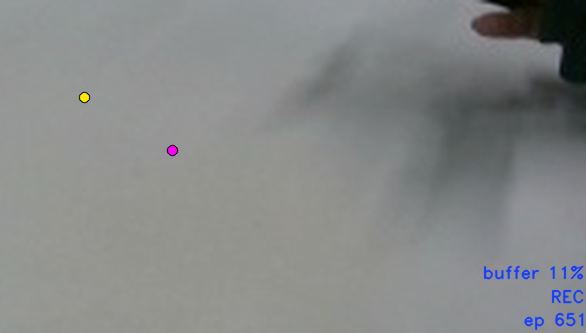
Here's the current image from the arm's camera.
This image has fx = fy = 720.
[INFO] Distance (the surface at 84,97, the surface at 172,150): 6.8 cm
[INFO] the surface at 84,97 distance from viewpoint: 39.8 cm
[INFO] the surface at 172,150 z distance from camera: 37.4 cm
